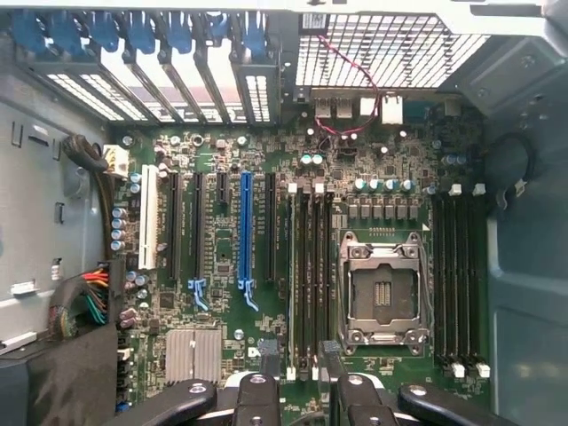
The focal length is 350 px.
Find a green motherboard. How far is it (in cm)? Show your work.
Pixel: (318, 190)
Edges: (298, 117), (312, 409)
Span in the image = sqrt((312 - 298)^2 + (409 - 117)^2) = 292 px
True span ≈ 25.0 cm
Depth = focal length * true span / span in the image = 350 * 25.0 / 292 = 30.0 cm
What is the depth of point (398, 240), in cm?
30.2
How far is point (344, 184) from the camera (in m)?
0.306
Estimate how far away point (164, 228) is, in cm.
30.2
